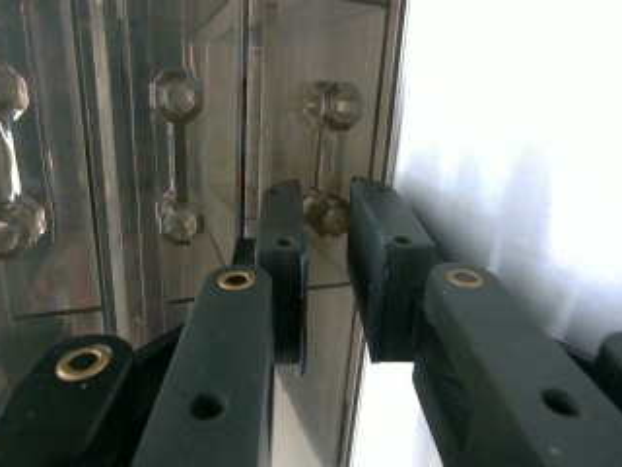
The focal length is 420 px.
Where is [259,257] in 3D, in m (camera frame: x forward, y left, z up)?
(0.076, 0.009, -0.004)

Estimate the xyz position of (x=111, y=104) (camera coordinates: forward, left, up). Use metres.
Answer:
(0.083, 0.040, 0.026)

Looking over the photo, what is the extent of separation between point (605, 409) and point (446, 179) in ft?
0.188

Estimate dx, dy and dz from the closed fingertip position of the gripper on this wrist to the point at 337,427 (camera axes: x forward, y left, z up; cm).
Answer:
(2.9, -0.8, -6.7)

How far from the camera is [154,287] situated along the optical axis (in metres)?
0.100

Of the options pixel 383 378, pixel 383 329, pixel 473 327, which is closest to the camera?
pixel 473 327

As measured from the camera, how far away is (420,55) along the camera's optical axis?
9.8 cm

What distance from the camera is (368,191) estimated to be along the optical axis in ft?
0.304

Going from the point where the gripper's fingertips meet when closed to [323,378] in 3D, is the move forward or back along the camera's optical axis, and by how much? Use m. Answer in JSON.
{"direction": "forward", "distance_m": 0.022}

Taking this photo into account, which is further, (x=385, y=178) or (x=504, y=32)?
(x=385, y=178)

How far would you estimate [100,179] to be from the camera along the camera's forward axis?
87 mm

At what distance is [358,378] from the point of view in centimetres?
12.8

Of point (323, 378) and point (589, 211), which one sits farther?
point (323, 378)

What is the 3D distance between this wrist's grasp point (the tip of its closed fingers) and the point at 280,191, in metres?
0.017

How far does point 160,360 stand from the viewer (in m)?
0.065

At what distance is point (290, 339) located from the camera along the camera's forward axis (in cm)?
8.1

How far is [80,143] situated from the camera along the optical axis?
8.3 cm

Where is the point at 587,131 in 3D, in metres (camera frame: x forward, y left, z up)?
(0.063, -0.041, 0.015)

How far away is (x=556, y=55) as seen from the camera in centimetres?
6.7

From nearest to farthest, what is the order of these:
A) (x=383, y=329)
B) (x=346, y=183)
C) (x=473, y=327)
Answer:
(x=473, y=327) → (x=383, y=329) → (x=346, y=183)

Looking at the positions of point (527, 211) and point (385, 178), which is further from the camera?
point (385, 178)

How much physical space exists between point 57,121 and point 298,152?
0.049m

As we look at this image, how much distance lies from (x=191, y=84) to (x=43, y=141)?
31 millimetres

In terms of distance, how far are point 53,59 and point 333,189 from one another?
6.2 centimetres

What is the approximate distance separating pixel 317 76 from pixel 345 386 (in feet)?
0.292

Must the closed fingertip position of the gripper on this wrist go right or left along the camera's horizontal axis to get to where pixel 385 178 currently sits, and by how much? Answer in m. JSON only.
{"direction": "right", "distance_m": 0.018}

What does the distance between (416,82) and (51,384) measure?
0.093m
